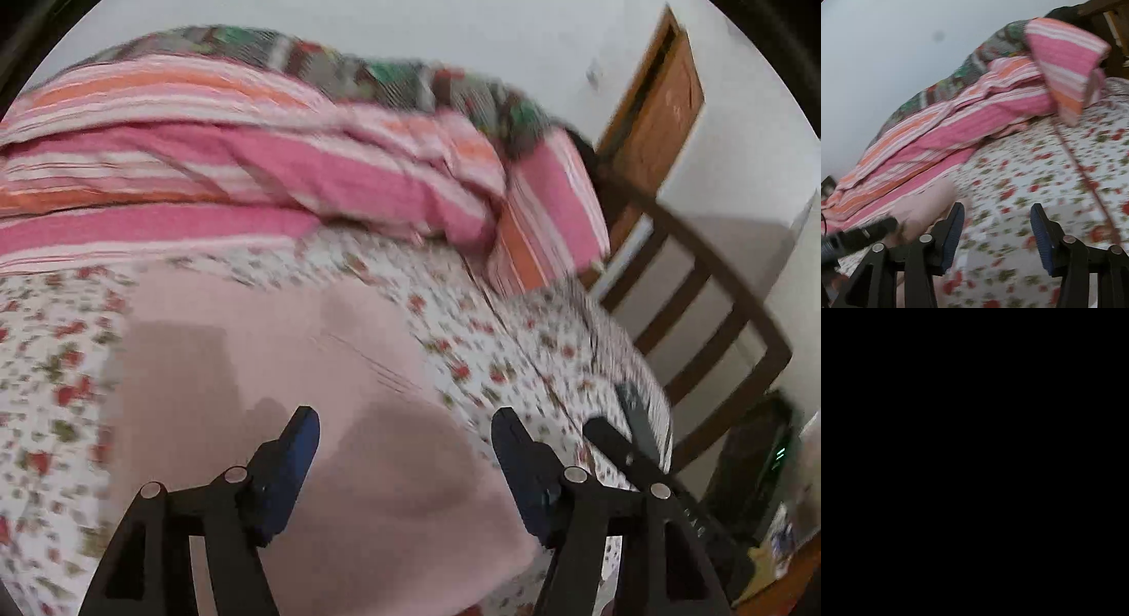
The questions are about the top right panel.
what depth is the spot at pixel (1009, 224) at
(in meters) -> 0.196
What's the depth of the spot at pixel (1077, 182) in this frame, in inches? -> 7.4
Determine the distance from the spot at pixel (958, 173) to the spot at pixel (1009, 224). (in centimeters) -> 27.4
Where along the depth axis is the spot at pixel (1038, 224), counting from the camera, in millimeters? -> 92
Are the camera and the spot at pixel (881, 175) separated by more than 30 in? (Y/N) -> N
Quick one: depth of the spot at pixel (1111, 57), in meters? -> 0.307
